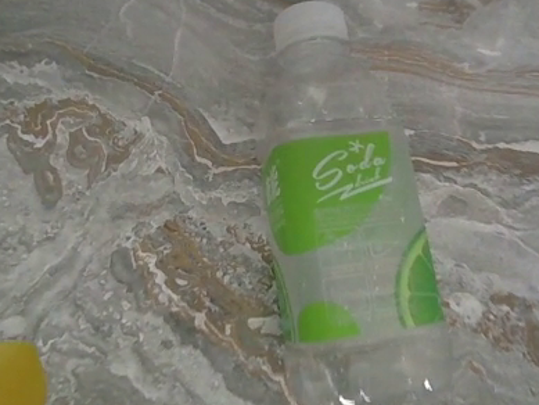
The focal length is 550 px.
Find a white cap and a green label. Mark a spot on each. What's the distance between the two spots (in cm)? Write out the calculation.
White cap: at (304, 21), depth: about 22.9 cm
Green label: at (326, 182), depth: about 19.5 cm
Difference across the image: about 6.7 cm
Depth difference = 22.9 - 19.5 = 3.4 cm
Distance = sqrt(difference across the image^2 + depth difference^2) = sqrt(6.7^2 + 3.4^2) = 7.5 cm
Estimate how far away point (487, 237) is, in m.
0.264
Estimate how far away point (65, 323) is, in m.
0.219
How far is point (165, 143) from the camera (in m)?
0.247
